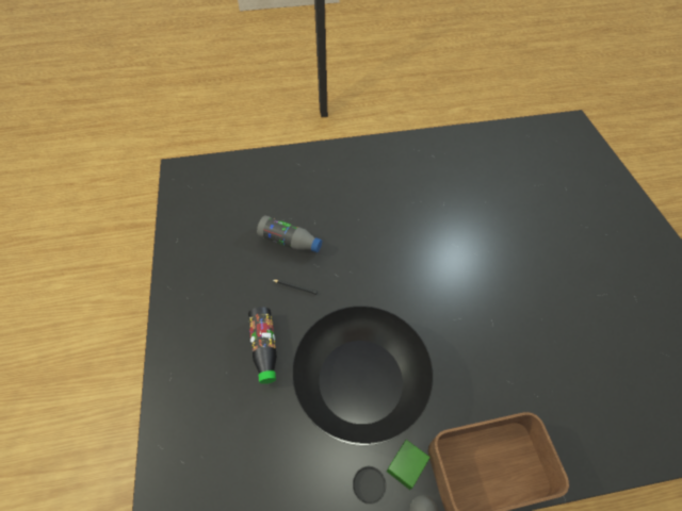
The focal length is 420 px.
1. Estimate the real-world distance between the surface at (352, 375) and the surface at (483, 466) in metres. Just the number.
0.26
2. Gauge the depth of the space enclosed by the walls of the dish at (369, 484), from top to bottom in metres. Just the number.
0.01
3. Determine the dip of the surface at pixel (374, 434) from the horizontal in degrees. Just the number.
48
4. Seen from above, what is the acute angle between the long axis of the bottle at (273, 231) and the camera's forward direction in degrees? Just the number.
67
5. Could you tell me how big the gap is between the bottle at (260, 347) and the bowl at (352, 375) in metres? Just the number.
0.04
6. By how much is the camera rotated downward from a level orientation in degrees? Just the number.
56
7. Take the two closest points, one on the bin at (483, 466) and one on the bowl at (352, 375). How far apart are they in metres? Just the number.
0.04
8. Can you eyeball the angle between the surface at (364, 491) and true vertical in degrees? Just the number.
90
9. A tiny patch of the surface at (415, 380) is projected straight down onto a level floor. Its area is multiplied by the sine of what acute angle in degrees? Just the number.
46
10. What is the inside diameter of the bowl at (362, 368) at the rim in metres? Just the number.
0.24
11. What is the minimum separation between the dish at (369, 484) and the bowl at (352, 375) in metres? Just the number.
0.04
